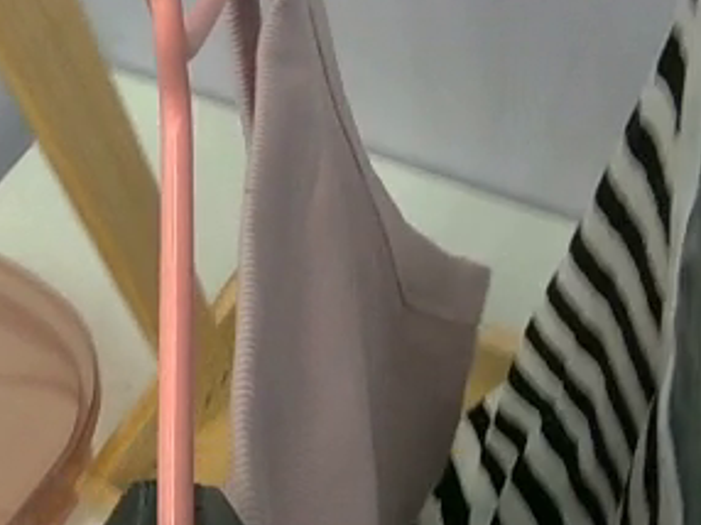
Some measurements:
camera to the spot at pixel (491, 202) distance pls 30.8 in
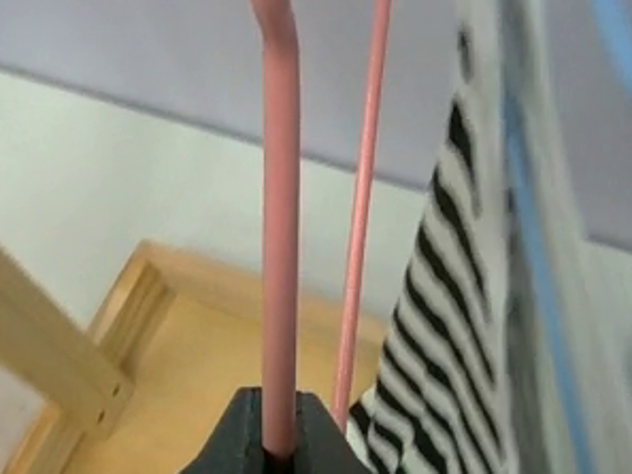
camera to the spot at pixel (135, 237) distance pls 26.9 in
